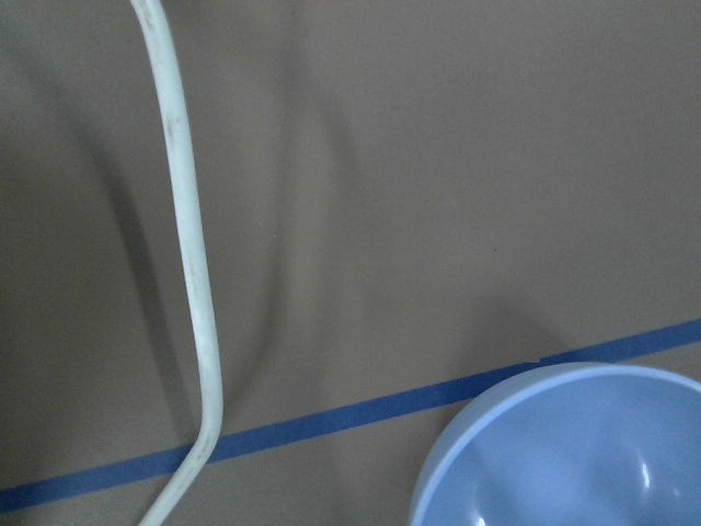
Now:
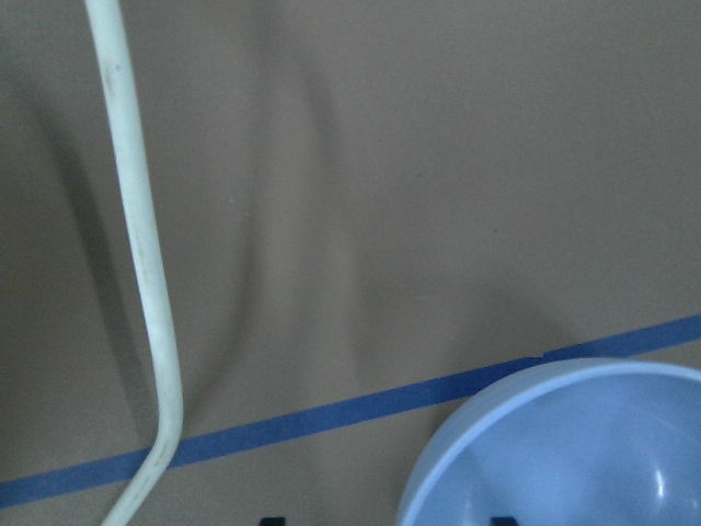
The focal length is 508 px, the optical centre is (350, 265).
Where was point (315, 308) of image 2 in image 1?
[335, 319]
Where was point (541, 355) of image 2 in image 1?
[538, 361]
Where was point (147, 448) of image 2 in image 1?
[186, 445]
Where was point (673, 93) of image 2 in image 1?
[651, 126]
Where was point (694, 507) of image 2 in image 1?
[677, 497]
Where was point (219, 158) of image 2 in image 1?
[250, 187]
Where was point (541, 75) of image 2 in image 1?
[534, 111]
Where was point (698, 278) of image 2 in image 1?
[677, 291]
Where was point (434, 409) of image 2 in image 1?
[442, 409]
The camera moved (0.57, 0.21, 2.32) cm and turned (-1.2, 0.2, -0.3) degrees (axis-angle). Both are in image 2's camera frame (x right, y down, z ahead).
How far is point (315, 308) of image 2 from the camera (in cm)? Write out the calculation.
Same point in image 1: (335, 319)
Lens distortion: small
Without the rotation = (335, 319) rotated by (1.2, -0.2, 0.3) degrees = (333, 308)
Parallax in x = 333 − 315 = 18 px
Pixels from centre = 333 − 350 = -17 px
Depth = (focal length × move right − pixels from centre × move ahead) ÷ parallax = (508 × 0.57 − (-17) × 2.32) ÷ 18 = (289.56 − (-39.44)) ÷ 18 = 329 ÷ 18 = 18.3 cm
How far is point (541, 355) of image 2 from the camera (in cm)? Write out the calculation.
Same point in image 1: (538, 361)
Lens distortion: small
Without the rotation = (538, 361) rotated by (1.2, -0.2, 0.3) degrees = (535, 351)
Parallax in x = 535 − 541 = -6 px, too small to triangulate
Depth ≈ 19.4 cm
